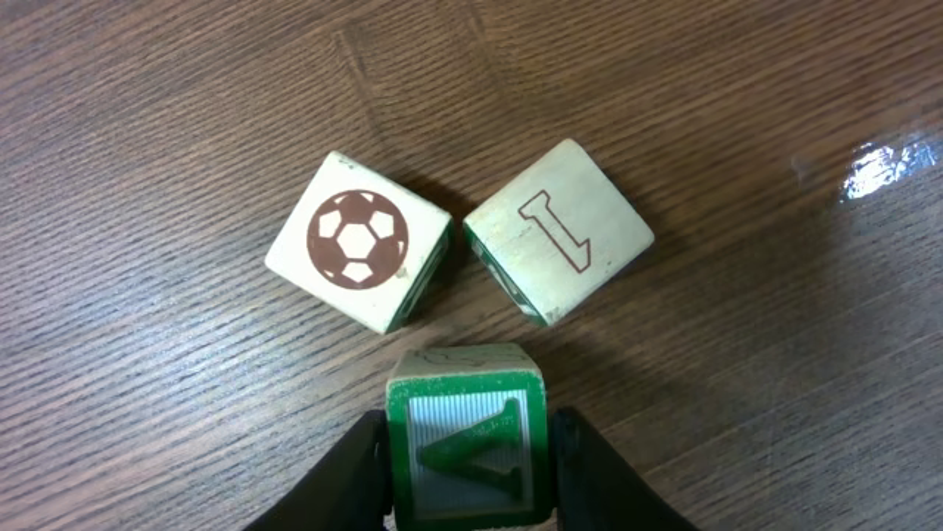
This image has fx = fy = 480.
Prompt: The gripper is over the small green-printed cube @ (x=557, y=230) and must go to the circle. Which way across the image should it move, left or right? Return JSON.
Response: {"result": "left"}

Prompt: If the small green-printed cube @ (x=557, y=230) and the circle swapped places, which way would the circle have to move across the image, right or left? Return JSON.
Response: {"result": "right"}

